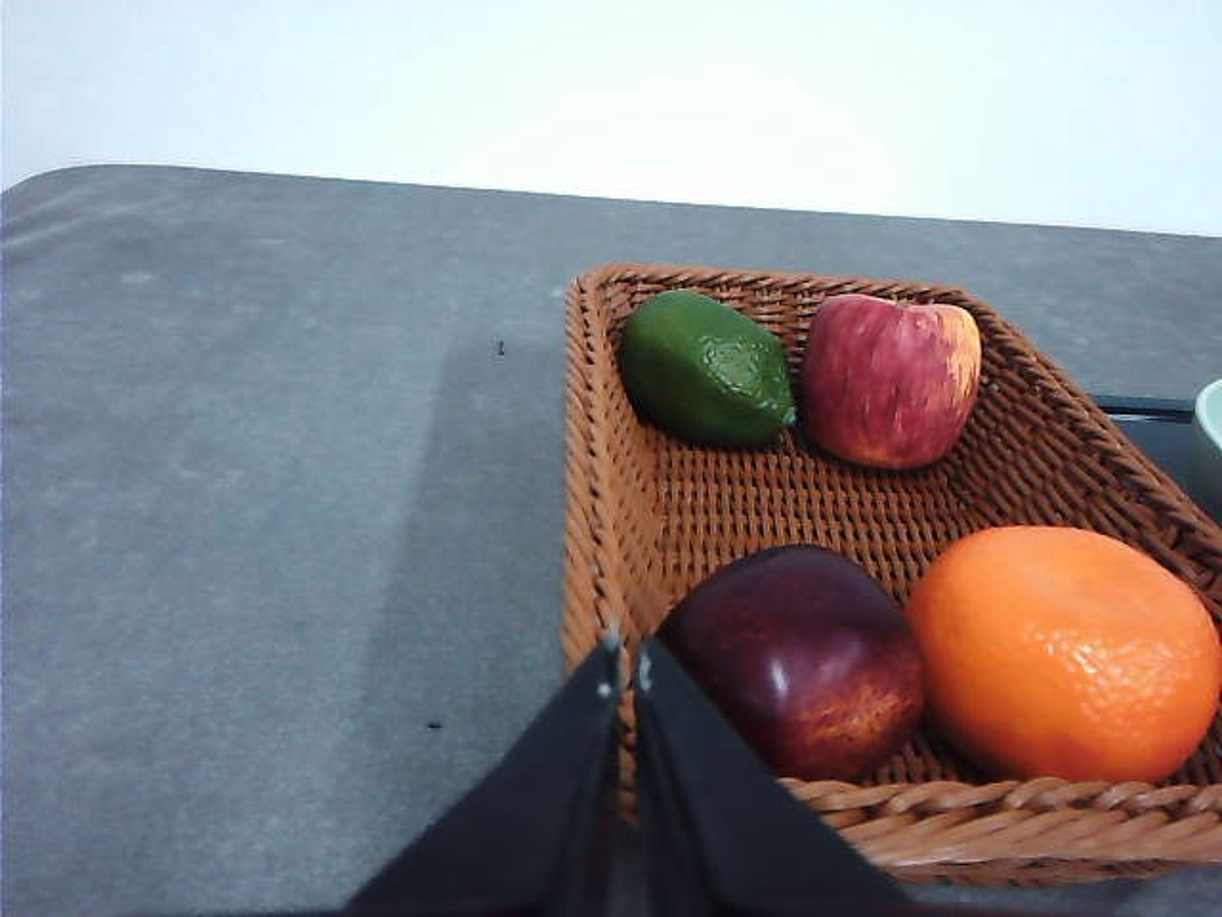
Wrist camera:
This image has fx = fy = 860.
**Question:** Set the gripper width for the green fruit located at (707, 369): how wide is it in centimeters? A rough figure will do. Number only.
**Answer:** 6

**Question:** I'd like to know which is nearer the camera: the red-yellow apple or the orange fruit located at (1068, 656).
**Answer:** orange fruit

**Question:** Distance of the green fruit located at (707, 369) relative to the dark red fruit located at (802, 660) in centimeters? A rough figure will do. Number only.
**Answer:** 17

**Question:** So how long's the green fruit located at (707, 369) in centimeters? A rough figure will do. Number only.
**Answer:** 8

